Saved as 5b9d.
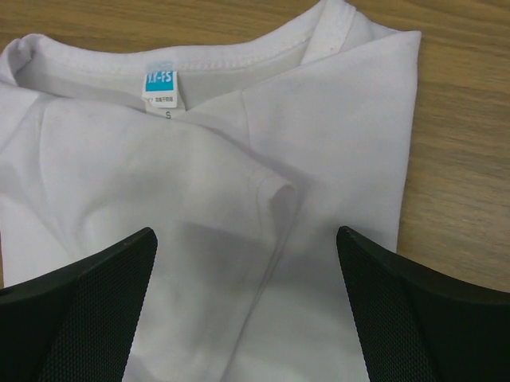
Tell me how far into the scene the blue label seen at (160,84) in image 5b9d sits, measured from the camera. around 163 mm
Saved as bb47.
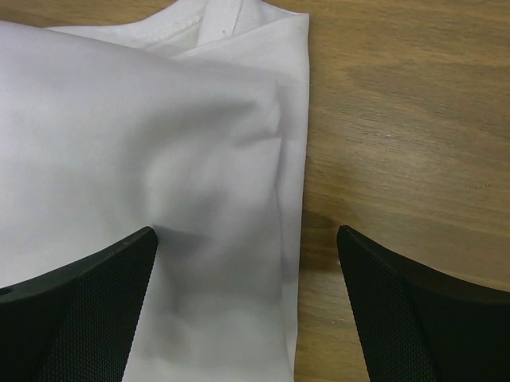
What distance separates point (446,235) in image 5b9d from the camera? around 141 mm
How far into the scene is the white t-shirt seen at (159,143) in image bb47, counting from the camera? around 136 mm
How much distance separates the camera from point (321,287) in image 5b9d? around 156 mm
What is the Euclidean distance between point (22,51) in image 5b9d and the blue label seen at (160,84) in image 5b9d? around 95 mm
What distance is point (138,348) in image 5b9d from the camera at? around 178 mm
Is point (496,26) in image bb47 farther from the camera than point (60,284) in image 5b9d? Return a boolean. true
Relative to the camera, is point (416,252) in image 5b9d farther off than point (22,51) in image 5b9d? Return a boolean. false
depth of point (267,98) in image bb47 around 129 mm
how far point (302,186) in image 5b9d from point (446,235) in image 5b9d around 69 mm
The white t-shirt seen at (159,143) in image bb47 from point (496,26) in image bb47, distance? around 156 mm
